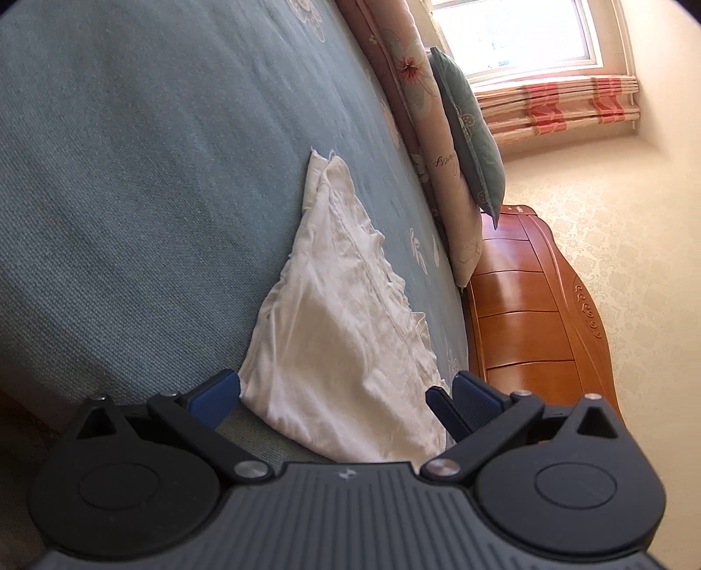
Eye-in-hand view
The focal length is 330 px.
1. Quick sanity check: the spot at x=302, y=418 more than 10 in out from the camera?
no
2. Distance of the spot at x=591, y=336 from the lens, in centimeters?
113.8 cm
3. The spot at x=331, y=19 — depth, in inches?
19.5 in
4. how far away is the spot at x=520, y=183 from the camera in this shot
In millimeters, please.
2123 mm
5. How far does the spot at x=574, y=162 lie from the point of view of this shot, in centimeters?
200.6 cm
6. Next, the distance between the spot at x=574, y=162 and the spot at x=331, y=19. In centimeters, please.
245.9 cm
